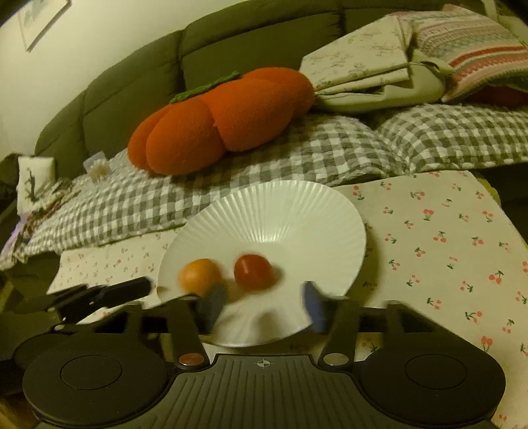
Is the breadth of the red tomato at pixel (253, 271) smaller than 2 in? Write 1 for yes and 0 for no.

1

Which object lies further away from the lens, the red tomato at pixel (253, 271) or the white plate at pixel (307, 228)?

white plate

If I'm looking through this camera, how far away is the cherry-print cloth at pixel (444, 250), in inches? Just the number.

7.7

